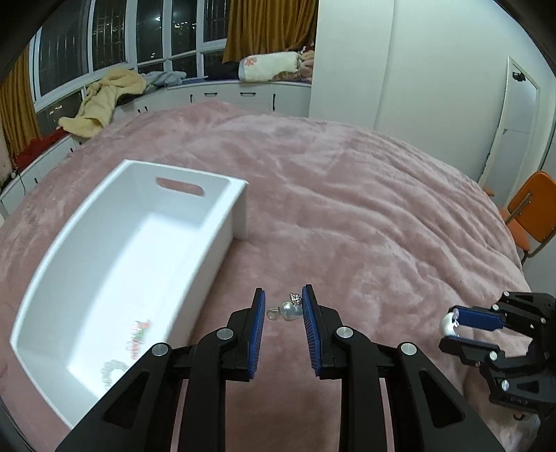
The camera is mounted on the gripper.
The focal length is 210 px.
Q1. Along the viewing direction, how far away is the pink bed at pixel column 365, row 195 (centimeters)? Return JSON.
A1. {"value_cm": 36.1}

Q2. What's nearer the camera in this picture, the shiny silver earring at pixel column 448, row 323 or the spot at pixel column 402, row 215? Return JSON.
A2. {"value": "shiny silver earring at pixel column 448, row 323"}

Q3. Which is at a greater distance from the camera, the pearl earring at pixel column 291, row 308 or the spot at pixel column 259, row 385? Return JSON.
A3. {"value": "spot at pixel column 259, row 385"}

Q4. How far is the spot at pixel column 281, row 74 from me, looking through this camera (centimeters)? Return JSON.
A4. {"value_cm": 116.9}

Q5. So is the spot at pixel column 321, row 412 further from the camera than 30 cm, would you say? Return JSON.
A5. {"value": false}

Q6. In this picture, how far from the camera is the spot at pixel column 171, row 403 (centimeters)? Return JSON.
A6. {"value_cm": 5.1}

